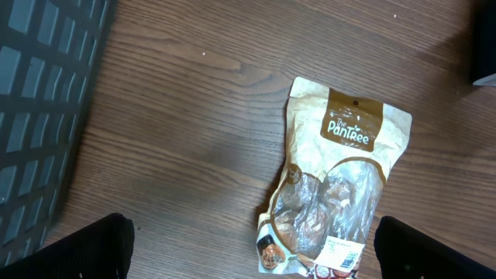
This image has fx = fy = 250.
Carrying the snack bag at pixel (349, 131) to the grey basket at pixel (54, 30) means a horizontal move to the left in the frame.
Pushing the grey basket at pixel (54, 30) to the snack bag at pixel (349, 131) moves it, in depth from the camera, farther
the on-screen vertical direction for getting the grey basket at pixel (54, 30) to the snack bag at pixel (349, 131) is down
